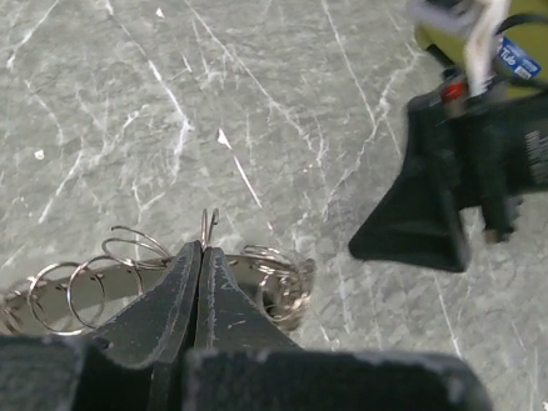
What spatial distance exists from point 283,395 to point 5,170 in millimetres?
428

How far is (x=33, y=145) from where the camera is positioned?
1.359 ft

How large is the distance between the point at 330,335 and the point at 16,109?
347 mm

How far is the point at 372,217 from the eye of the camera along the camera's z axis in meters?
0.314

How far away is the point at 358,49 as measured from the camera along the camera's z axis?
0.667 m

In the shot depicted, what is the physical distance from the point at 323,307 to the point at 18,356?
413 mm

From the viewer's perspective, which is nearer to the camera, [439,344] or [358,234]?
[358,234]

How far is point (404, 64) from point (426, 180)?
452 millimetres

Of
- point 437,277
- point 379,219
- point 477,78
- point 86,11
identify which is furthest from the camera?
point 86,11

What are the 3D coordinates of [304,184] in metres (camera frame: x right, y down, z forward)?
(0.030, -0.022, 0.502)

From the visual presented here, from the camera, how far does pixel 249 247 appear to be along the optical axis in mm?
436

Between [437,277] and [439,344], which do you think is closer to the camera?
[439,344]

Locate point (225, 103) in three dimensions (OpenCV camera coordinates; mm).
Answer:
(-53, -111, 526)

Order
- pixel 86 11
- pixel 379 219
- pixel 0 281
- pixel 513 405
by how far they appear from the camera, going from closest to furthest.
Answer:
pixel 379 219, pixel 0 281, pixel 513 405, pixel 86 11

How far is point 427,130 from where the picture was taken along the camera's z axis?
26.4 centimetres

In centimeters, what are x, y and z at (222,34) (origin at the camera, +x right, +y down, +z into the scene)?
(-6.3, -20.8, 58.8)

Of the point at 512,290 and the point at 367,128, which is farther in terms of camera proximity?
the point at 367,128

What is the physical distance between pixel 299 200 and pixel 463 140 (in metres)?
0.229

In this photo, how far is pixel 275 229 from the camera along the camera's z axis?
1.508ft

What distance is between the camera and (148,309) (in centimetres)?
9.2

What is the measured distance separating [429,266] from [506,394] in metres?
0.223

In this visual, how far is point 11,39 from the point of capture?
18.50 inches

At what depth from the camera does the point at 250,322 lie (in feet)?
0.285
